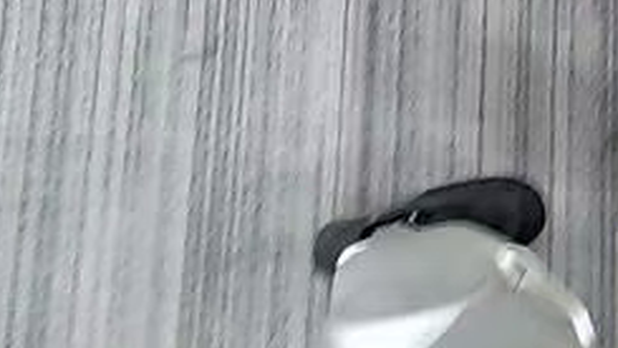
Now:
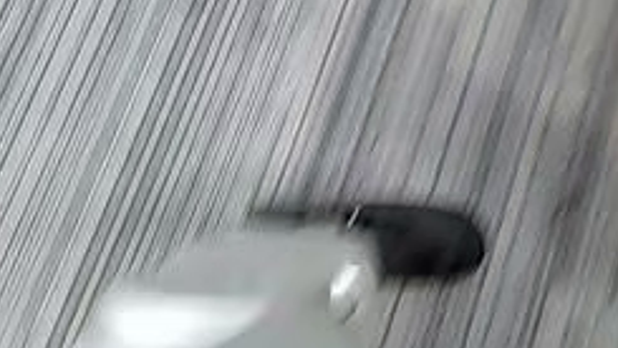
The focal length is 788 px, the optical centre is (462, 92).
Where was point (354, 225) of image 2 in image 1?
[416, 221]
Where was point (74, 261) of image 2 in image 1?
[171, 319]
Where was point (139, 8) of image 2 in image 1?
[157, 69]
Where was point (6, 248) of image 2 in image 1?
[106, 324]
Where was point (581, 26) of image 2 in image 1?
out of view
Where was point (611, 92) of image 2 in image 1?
out of view
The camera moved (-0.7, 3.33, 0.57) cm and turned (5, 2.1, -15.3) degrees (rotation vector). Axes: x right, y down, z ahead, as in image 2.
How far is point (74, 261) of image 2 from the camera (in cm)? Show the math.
Match in image 1: (171, 319)
Lens distortion: small
With the camera's turn undone = (171, 319) rotated by (-5, -2.1, 15.3) degrees = (69, 305)
Shift in y = 305 - 261 = 44 px
Pixels from centre = 305 - 92 = 213 px
Depth = (focal length * move down - pixels from centre * move ahead) / shift = (788 * 3.33 - 213 * 0.57) / 44 = (2624.04 - 121.41) / 44 = 2502.63 / 44 = 56.9 cm
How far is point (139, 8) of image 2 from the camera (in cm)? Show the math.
Match in image 1: (157, 69)
Lens distortion: small
With the camera's turn undone = (157, 69) rotated by (-5, -2.1, 15.3) degrees = (133, 53)
Shift in y = 53 - 8 = 45 px
Pixels from centre = 53 - 92 = -39 px
Depth = (focal length * move down - pixels from centre * move ahead) / shift = (788 * 3.33 - (-39) * 0.57) / 45 = (2624.04 - (-22.23)) / 45 = 2646.27 / 45 = 58.8 cm
